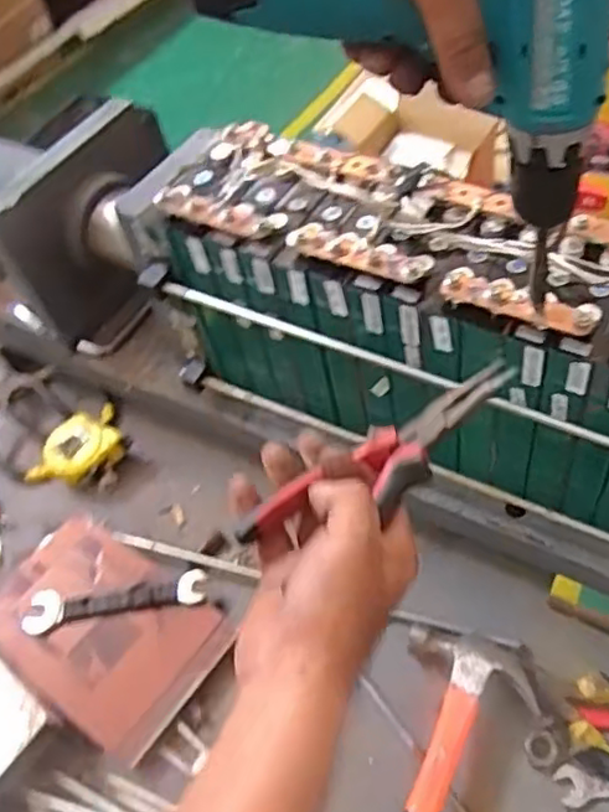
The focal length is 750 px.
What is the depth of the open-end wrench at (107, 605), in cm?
68.3
